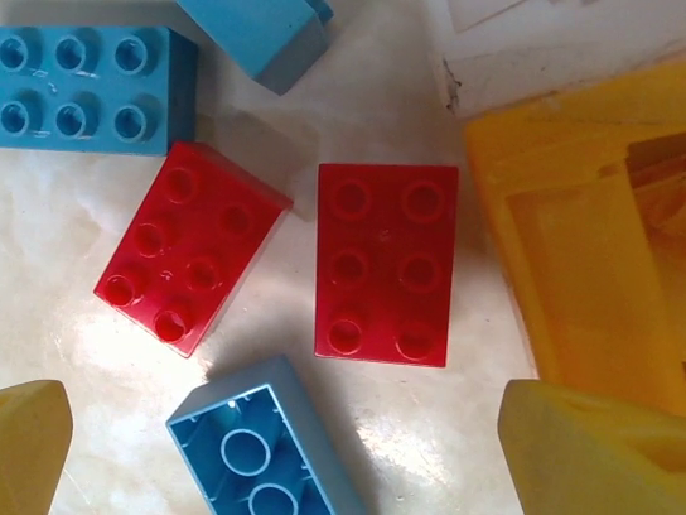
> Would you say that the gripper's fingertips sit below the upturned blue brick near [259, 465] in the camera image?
no
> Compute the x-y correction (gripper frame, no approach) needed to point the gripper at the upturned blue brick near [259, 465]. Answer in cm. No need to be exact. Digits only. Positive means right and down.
(-1, 4)
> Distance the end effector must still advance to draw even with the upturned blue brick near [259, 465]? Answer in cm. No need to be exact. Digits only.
2
